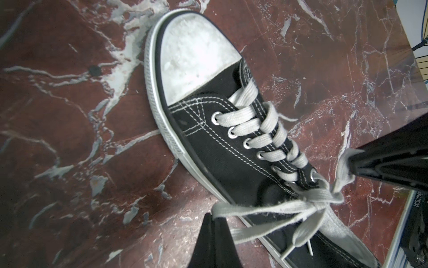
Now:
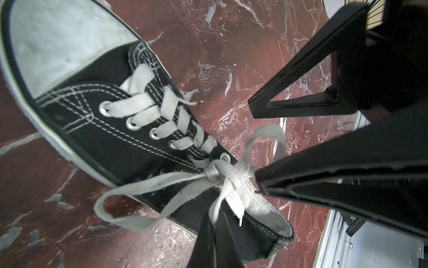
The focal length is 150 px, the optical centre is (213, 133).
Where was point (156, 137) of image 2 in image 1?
[247, 146]
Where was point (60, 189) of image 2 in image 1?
[164, 180]
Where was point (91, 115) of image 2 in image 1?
[204, 122]
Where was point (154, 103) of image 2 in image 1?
[254, 116]
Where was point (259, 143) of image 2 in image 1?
[322, 160]
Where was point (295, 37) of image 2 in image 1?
[365, 50]
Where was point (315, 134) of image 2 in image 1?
hidden
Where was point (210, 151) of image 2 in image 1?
[303, 167]
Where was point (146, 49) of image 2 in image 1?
[246, 66]
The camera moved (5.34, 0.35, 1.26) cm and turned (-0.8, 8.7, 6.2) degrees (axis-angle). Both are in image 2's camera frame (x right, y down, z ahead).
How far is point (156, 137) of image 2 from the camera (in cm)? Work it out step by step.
Same point in image 1: (247, 146)
Lens distortion: small
Without the rotation = (247, 146) rotated by (0.8, -8.7, -6.2) degrees = (225, 141)
Parallax in x = 225 - 156 = 69 px
Pixels from centre = 225 - 213 = 12 px
Depth = (focal length · move right - pixels from centre · move ahead) / parallax = (150 · 5.34 - 12 · 1.26) / 69 = (801 - 15.12) / 69 = 785.88 / 69 = 11.4 cm
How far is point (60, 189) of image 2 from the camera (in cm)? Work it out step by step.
Same point in image 1: (164, 180)
Lens distortion: small
Without the rotation = (164, 180) rotated by (0.8, -8.7, -6.2) degrees = (143, 187)
Parallax in x = 143 - 60 = 83 px
Pixels from centre = 143 - 213 = -70 px
Depth = (focal length · move right - pixels from centre · move ahead) / parallax = (150 · 5.34 - (-70) · 1.26) / 83 = (801 - (-88.2)) / 83 = 889.2 / 83 = 10.7 cm
